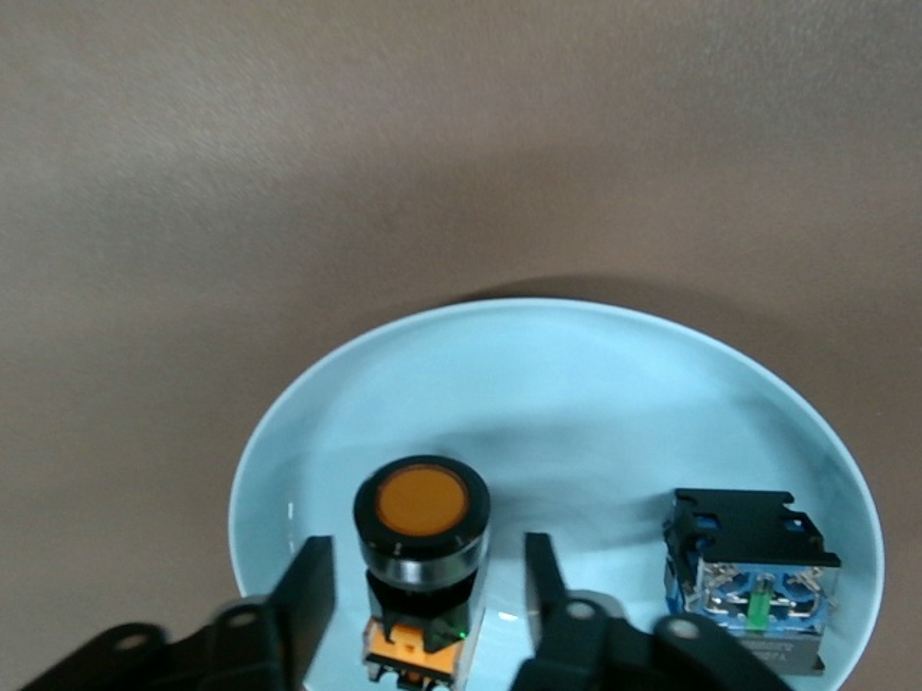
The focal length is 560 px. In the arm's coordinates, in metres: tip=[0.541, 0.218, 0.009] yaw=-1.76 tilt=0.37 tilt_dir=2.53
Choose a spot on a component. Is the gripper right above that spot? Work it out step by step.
Component: at (751, 567)
Going straight down, the gripper lands at: (430, 562)
Offset right in the picture ≈ 0.085 m
Offset up in the picture ≈ 0.015 m
Picture right, in the arm's axes = (cos(yaw), sin(yaw)) = (cos(-1.76), sin(-1.76)) = (-0.188, -0.982)
Picture up, in the arm's axes = (-sin(yaw), cos(yaw)) = (0.982, -0.188)
Move = offset right × picture right + offset up × picture up = 0.085 × (-0.188, -0.982) + 0.015 × (0.982, -0.188) = (-0.001, -0.086) m
Goal = tip + move = (0.541, 0.218) + (-0.001, -0.086) = (0.540, 0.132) m
Distance to move = √((-0.001)² + (-0.086)²) = 0.086 m
Lined up (within 0.02 m)? 0.086 ≥ 0.02, so no
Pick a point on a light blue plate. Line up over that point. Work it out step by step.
Light blue plate: at (587, 409)
Going straight down, the gripper lands at: (430, 562)
Offset right in the picture ≈ 0.043 m
Offset up in the picture ≈ 0.043 m
Picture right, in the arm's axes = (cos(yaw), sin(yaw)) = (cos(-1.76), sin(-1.76)) = (-0.188, -0.982)
Picture up, in the arm's axes = (-sin(yaw), cos(yaw)) = (0.982, -0.188)
Move = offset right × picture right + offset up × picture up = 0.043 × (-0.188, -0.982) + 0.043 × (0.982, -0.188) = (0.034, -0.050) m
Goal = tip + move = (0.541, 0.218) + (0.034, -0.050) = (0.575, 0.168) m
Distance to move = √(0.034² + (-0.050)²) = 0.060 m
Lined up before the move (within 0.02 m)? 0.060 ≥ 0.02, so no
